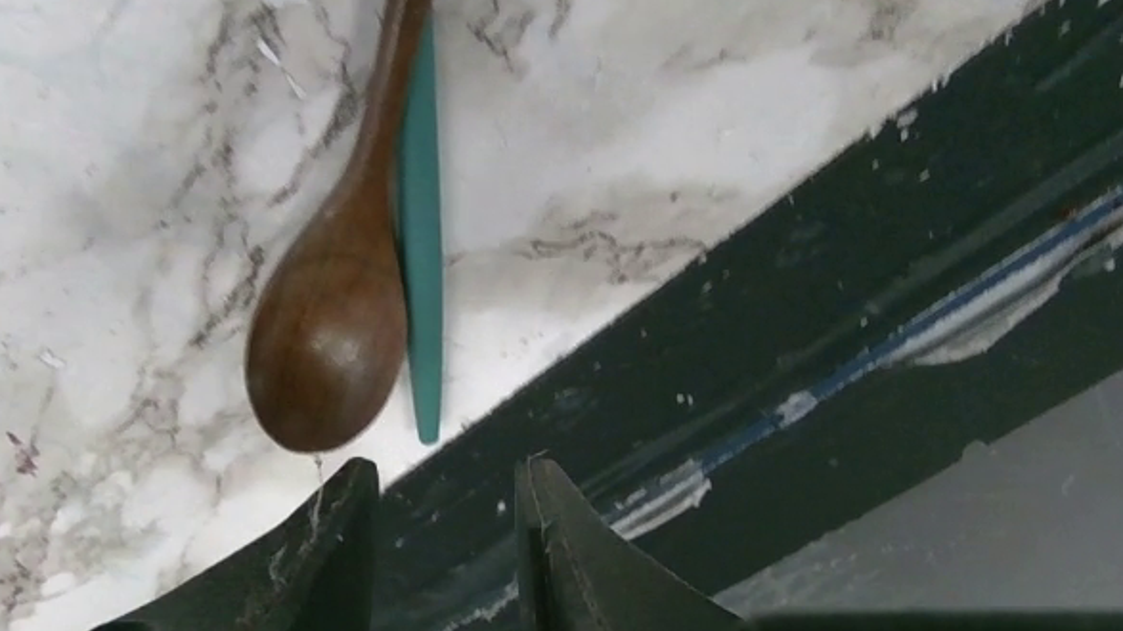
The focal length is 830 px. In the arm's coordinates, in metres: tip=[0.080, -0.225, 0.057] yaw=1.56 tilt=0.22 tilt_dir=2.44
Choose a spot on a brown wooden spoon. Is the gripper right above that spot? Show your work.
Brown wooden spoon: pixel (330, 314)
Going straight down, the gripper lands at: (429, 331)
Offset right in the image ≈ -0.020 m
Offset up in the image ≈ 0.014 m
Image right, in the arm's axes = (cos(yaw), sin(yaw)) = (cos(1.56), sin(1.56)) = (0.011, 1.000)
Image up, in the arm's axes = (-sin(yaw), cos(yaw)) = (-1.000, 0.011)
Move = offset right × image right + offset up × image up = -0.020 × (0.011, 1.000) + 0.014 × (-1.000, 0.011) = (-0.014, -0.020) m
New position = tip + move = (0.080, -0.225) + (-0.014, -0.020) = (0.066, -0.245) m
Distance to move = √((-0.014)² + (-0.020)²) = 0.024 m
Lined up (within 0.02 m)? 0.024 ≥ 0.02, so no
